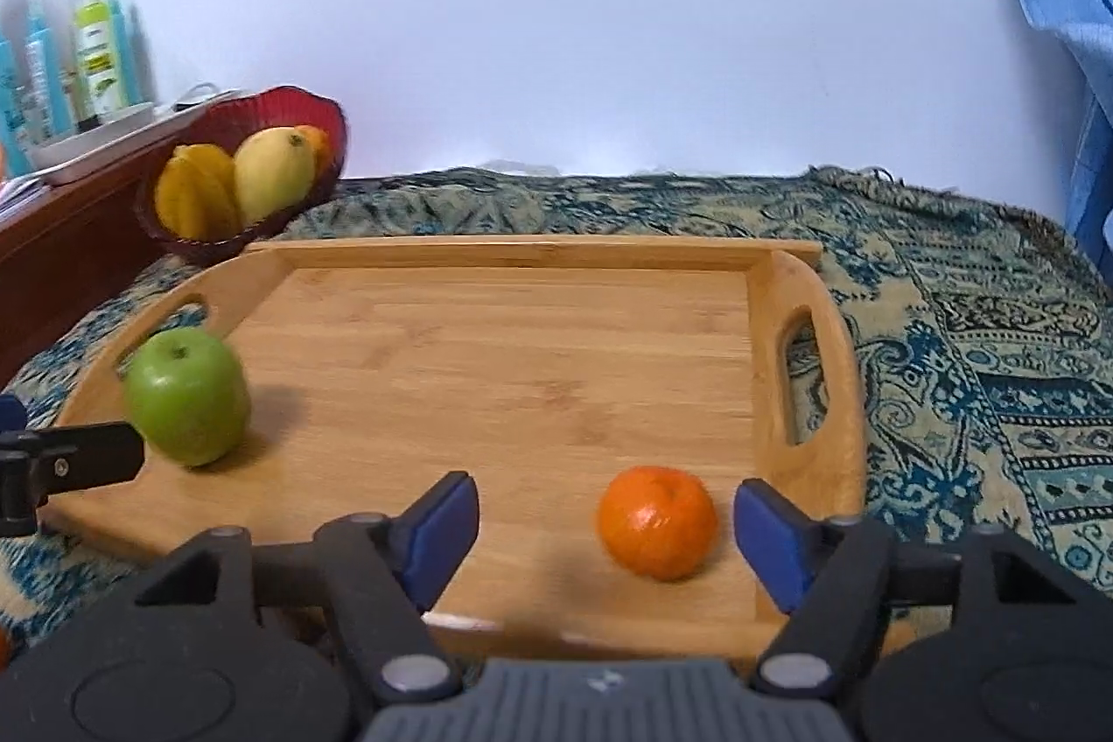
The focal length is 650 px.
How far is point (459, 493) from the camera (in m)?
0.117
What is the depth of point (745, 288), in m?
0.358
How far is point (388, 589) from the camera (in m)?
0.073
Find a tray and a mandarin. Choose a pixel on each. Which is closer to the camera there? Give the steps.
Tray: pixel (486, 332), depth ≈ 33.5 cm
Mandarin: pixel (658, 521), depth ≈ 18.9 cm
Comparison: 18.9 < 33.5
Closer to the camera: mandarin
